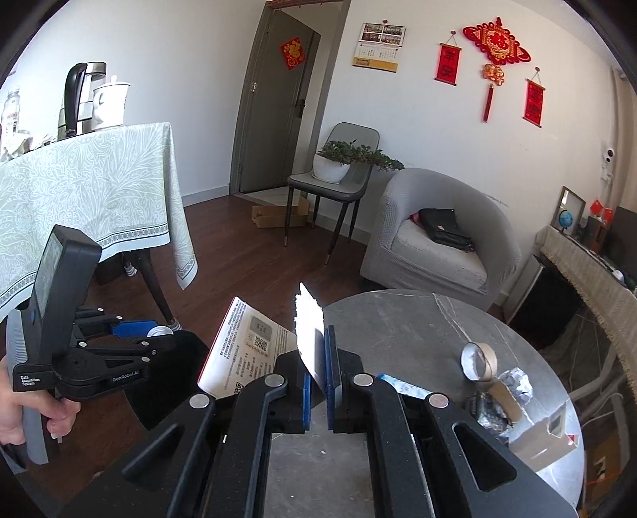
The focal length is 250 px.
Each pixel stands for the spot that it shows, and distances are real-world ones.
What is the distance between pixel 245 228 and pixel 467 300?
4.720 ft

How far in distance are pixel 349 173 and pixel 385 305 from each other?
1.36m

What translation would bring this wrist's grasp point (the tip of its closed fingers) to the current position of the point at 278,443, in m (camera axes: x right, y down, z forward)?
(-0.032, 0.100, 0.024)

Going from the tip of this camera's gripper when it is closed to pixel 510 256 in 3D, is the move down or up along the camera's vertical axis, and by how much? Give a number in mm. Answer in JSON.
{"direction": "up", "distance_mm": 90}

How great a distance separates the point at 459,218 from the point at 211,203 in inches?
76.24

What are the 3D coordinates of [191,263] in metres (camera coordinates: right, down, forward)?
(-0.333, -0.013, 0.586)

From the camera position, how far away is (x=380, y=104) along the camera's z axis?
52.10 inches

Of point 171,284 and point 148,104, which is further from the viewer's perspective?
point 148,104

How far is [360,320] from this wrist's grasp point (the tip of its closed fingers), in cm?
17.9

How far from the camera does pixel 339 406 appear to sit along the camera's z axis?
0.225 feet

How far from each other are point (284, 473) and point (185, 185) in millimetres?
2145

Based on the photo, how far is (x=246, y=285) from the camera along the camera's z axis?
3.716 ft

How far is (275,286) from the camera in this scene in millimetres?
1170

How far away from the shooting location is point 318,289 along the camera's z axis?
1220mm

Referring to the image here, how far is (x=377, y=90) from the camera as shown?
128.9cm

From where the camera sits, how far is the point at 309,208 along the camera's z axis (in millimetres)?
1843

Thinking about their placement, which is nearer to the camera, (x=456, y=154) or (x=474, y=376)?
(x=474, y=376)

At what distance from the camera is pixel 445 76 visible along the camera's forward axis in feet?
3.38

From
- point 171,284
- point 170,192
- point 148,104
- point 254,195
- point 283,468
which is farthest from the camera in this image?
point 254,195

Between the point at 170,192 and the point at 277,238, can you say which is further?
the point at 277,238

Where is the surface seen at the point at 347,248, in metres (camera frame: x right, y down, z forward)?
(0.206, -0.135, 1.671)

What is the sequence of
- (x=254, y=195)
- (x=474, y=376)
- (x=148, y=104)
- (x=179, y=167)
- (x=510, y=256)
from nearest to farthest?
(x=474, y=376) → (x=510, y=256) → (x=148, y=104) → (x=179, y=167) → (x=254, y=195)

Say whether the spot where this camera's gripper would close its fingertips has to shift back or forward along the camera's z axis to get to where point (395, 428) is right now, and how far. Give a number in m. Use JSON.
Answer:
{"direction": "back", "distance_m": 0.078}

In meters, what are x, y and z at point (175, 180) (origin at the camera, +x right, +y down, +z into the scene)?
(-0.332, -0.206, 0.474)

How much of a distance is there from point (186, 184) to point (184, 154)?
0.27 metres

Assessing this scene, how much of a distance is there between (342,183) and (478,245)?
0.87m

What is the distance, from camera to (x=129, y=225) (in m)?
0.42
